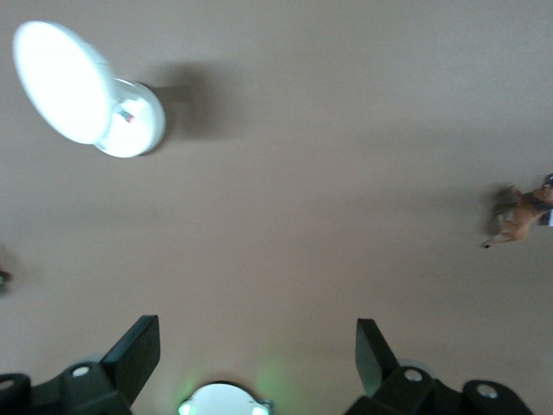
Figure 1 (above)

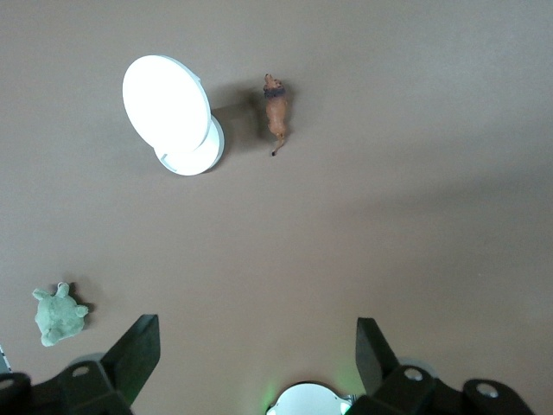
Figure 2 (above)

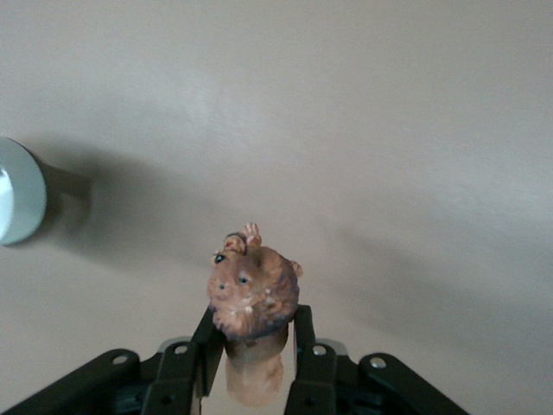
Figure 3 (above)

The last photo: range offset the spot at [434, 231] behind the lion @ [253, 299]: 7 inches
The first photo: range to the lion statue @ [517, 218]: 20 inches
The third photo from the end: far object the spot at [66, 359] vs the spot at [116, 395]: the spot at [66, 359]
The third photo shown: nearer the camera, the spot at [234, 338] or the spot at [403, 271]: the spot at [234, 338]
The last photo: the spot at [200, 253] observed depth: 13 inches
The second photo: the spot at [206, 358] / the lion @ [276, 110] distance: 21 inches
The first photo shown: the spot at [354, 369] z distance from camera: 26 inches
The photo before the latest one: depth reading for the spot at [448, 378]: 27 inches
